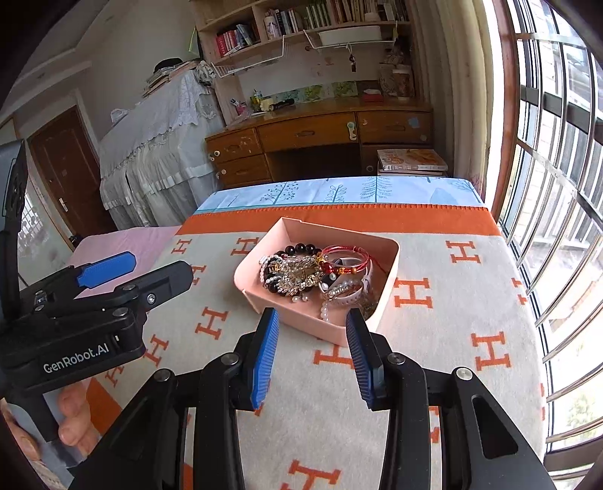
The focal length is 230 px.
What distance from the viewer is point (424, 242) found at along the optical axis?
304 mm

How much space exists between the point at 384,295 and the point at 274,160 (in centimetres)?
113.3

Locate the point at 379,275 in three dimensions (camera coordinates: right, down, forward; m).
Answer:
(0.081, 0.020, 0.272)

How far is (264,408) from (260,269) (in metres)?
0.18

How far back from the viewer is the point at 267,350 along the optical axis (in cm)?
8.9

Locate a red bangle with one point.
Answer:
[345,260]

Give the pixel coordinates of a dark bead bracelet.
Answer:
[298, 249]

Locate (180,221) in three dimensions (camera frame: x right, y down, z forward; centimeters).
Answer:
(-96.4, -27.9, 149.4)

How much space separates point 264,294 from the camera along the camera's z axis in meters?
0.29

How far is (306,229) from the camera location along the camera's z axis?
32.0 centimetres

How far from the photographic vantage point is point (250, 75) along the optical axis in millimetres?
1179

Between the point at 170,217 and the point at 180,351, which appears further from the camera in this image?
the point at 170,217

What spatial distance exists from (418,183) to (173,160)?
1.35 meters

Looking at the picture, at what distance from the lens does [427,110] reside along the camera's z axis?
2.447 feet

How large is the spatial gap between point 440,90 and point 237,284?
101.0 cm

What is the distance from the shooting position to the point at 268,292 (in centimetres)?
29.5

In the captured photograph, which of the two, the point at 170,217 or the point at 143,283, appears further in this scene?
the point at 170,217

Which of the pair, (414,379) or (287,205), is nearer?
(414,379)

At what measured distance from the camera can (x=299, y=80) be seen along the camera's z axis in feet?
3.87
